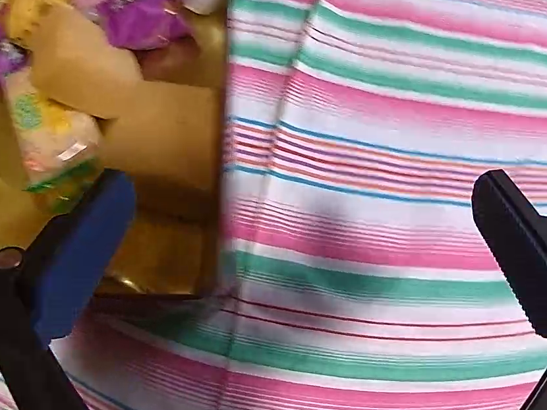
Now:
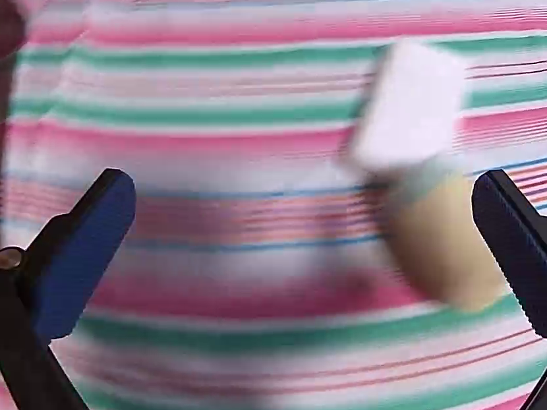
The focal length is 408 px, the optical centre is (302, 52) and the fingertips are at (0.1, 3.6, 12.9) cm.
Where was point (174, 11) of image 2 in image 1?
out of view
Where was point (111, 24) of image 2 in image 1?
out of view
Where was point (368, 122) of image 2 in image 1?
out of view
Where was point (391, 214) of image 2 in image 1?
out of view
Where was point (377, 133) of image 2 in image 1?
out of view
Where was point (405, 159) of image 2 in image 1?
out of view
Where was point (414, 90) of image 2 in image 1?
out of view
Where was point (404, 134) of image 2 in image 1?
out of view
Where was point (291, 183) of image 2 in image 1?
[529, 155]
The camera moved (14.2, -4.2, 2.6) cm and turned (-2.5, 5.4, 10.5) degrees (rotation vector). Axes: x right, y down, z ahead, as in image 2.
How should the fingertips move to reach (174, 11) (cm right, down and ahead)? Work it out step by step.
Match in image 1: out of view, so can't triangulate
Depth ≈ 29.8 cm
Right of the camera ≈ -9.7 cm
Down from the camera ≈ -3.1 cm
From the fingertips = (right, down, depth) - fingertips = (-9.7, -3.1, 29.8) - (0.1, 3.6, 12.9) = (-9.8, -6.7, 16.9) cm
Is that point where the fingertips would close? no
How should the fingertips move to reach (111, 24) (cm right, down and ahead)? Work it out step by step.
Match in image 1: out of view, so can't triangulate
Depth ≈ 28.8 cm
Right of the camera ≈ -14.7 cm
Down from the camera ≈ -2.2 cm
From the fingertips = (right, down, depth) - fingertips = (-14.7, -2.2, 28.8) - (0.1, 3.6, 12.9) = (-14.8, -5.8, 15.9) cm
Is that point where the fingertips would close? no
